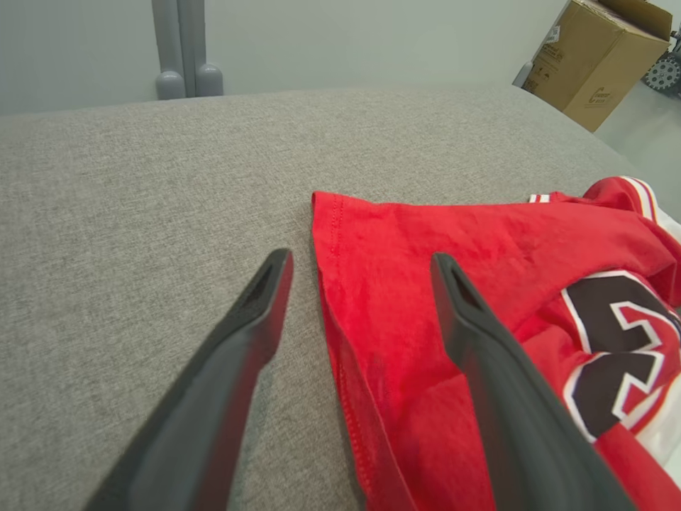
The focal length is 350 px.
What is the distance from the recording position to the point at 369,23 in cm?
54.8

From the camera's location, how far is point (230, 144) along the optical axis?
0.215 m

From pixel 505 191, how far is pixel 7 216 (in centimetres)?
28.9

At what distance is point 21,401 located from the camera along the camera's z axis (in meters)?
0.111

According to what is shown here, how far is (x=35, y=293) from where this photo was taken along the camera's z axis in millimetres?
132

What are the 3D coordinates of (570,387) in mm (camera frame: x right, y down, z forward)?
(77, 44, 113)

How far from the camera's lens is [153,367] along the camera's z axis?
12.6 cm

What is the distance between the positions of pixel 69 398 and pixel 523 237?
0.193m

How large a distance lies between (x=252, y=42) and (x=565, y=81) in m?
0.805

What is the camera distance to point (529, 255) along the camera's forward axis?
15.4cm

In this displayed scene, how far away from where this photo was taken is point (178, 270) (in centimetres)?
15.1

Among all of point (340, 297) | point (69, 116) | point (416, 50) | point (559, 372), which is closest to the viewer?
point (559, 372)

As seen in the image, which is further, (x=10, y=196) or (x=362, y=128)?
(x=362, y=128)

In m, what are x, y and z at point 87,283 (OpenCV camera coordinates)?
(-0.101, 0.011, 0.138)

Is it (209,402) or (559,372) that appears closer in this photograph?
(209,402)

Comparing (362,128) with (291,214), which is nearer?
(291,214)

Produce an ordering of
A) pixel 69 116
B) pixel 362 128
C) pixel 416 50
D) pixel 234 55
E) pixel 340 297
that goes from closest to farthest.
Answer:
pixel 340 297, pixel 69 116, pixel 362 128, pixel 234 55, pixel 416 50

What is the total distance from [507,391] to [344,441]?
0.266 ft

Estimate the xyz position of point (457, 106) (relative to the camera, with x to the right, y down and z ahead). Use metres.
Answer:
(0.117, -0.149, 0.336)

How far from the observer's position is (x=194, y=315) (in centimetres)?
14.1

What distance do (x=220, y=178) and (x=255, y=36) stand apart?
0.395m

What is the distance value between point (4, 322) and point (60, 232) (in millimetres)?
44

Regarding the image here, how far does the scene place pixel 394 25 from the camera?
57.2 centimetres
